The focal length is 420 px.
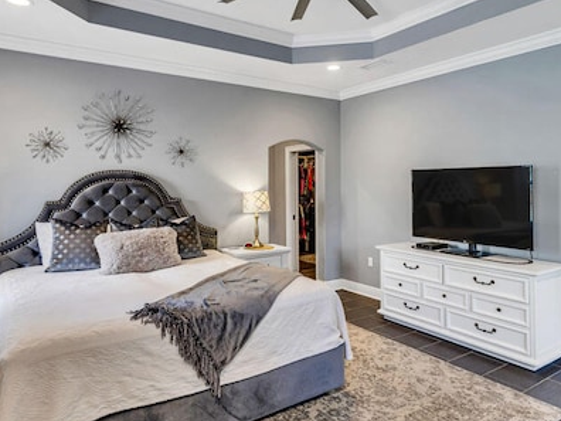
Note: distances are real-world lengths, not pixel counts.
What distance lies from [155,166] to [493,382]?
3.64 meters

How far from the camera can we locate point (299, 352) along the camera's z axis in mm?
2810

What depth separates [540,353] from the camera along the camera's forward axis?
10.9 ft

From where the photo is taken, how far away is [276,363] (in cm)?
271

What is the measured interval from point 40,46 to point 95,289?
2386mm

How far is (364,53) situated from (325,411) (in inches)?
131

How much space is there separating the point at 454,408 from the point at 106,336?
2232 mm

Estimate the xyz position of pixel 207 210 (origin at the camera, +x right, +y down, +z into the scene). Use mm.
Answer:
(-826, -11, 4787)

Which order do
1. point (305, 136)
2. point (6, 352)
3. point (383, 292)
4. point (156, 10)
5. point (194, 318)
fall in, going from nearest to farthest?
point (6, 352) → point (194, 318) → point (156, 10) → point (383, 292) → point (305, 136)

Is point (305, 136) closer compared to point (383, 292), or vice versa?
point (383, 292)

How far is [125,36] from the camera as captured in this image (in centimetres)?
357

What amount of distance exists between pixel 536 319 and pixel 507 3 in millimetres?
2451

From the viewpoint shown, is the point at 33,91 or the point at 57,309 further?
the point at 33,91

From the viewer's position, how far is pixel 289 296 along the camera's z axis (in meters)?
2.82

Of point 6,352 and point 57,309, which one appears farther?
point 57,309

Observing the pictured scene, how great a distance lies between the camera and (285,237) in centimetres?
702

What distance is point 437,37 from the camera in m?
3.58

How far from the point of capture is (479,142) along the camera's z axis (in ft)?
13.6

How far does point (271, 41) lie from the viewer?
4.24m

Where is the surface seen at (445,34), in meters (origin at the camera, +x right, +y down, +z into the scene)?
(1.44, -1.53, 3.51)

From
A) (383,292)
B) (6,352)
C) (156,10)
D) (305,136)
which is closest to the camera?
(6,352)

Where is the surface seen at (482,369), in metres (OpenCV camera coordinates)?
(1.63, 1.27, 3.39)

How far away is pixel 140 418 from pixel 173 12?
3145mm
